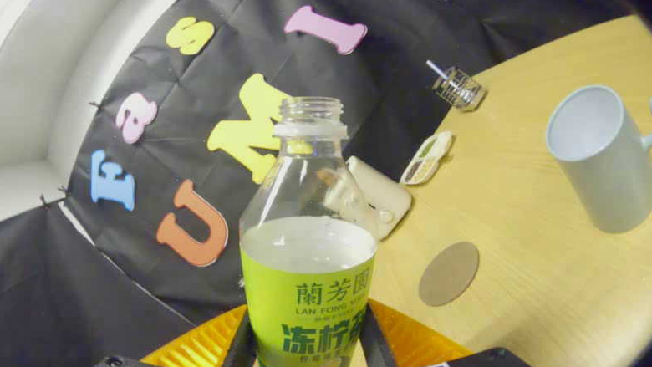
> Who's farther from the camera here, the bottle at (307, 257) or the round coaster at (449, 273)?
The round coaster is further.
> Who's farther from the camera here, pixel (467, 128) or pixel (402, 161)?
Pixel (402, 161) is further.
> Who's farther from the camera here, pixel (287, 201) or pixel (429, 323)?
Pixel (429, 323) is further.
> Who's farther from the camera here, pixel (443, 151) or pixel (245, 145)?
Pixel (245, 145) is further.
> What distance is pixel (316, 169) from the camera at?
I'd say 0.112 meters.
